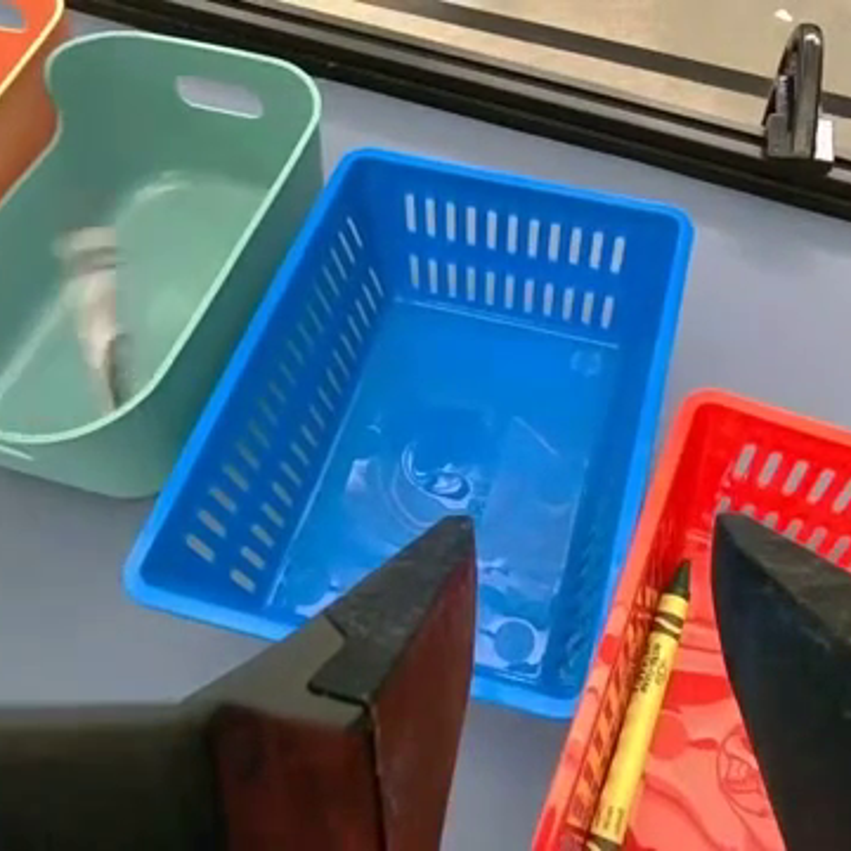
The yellow crayon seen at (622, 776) sits toward which compass direction, east or west, if this photo was taken with the camera level and looking north?
a) east
b) west
=> a) east
If this photo were cut into a left photo and a right photo, which one, left or right, would the yellow crayon mostly fit into?
a) left
b) right
=> b) right
